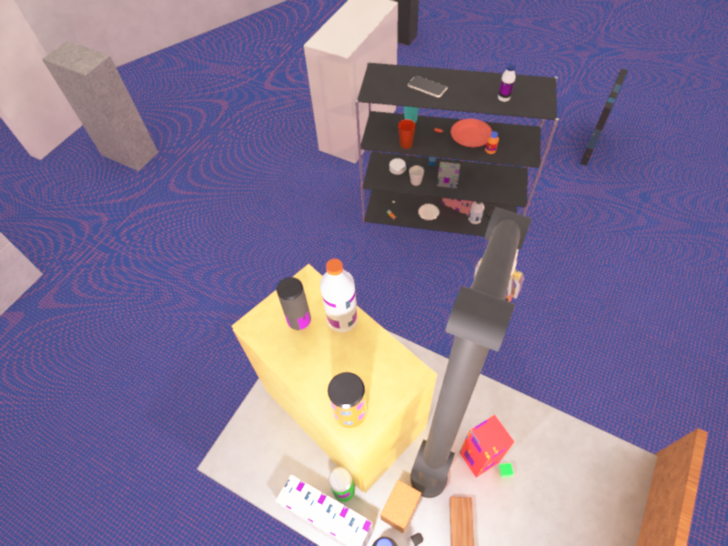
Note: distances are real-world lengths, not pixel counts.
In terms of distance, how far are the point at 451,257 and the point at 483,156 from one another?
1.897ft

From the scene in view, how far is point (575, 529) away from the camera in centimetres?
119.7

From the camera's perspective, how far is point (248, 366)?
2.400 metres

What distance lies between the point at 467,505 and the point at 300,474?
1.338 ft

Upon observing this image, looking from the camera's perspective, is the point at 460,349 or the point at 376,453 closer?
the point at 460,349

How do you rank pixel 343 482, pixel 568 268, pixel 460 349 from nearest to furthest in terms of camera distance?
pixel 460 349 < pixel 343 482 < pixel 568 268

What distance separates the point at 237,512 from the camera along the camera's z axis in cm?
205.6

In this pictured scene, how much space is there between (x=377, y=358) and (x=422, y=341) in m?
1.407

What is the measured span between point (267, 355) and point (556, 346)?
172.5 centimetres

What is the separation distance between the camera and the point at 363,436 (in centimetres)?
97.3

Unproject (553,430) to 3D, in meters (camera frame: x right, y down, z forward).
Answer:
(0.484, 0.403, 1.321)

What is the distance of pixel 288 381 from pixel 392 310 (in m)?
1.522

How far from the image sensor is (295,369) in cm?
105.3

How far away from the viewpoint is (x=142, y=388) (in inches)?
92.94

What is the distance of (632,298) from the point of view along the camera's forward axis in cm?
251.7

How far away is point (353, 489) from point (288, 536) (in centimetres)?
98.1

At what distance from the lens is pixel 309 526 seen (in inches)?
47.91

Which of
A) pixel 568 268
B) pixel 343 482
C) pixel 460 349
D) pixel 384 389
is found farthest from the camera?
pixel 568 268

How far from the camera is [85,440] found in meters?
2.238

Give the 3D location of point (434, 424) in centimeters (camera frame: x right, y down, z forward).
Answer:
(12.9, 27.7, 94.5)

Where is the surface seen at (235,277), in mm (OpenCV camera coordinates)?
(-666, 21, 2676)

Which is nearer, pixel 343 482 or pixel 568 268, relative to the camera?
pixel 343 482

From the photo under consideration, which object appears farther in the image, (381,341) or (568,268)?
(568,268)
